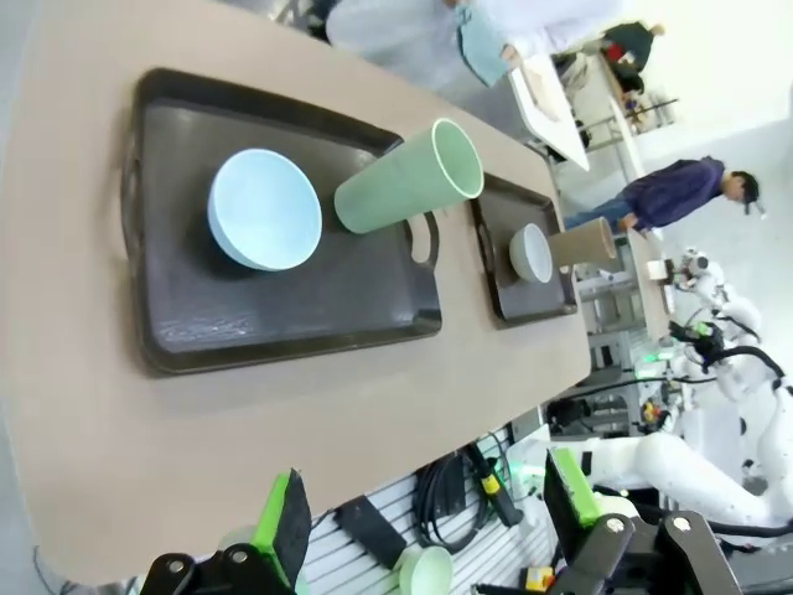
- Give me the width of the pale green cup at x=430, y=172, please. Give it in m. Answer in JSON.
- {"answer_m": 0.076}
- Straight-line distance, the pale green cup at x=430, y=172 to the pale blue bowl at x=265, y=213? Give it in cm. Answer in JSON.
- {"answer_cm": 17.0}
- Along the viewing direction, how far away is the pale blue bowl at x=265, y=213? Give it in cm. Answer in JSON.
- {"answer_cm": 42.5}
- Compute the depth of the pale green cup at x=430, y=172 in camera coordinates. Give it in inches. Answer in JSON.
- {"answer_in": 17.4}
